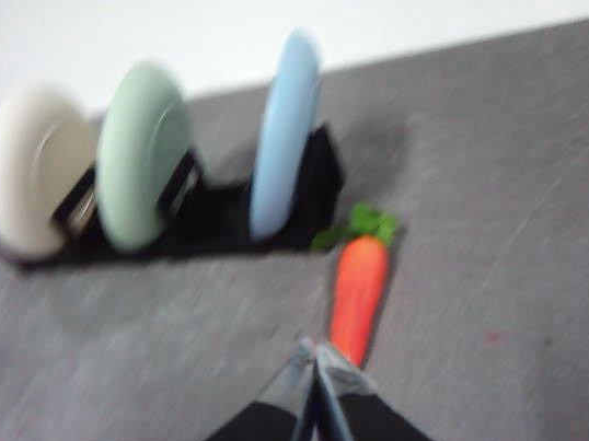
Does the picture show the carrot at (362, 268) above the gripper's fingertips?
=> Yes.
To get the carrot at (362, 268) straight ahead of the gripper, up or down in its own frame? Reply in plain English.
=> Move the gripper down.
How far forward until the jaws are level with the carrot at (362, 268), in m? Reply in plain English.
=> Estimated 0.268m.
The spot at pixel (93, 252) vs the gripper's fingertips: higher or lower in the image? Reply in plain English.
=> The spot at pixel (93, 252) is higher in the image.
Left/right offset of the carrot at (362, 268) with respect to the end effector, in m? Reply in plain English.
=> 0.040m to the right, roughly.
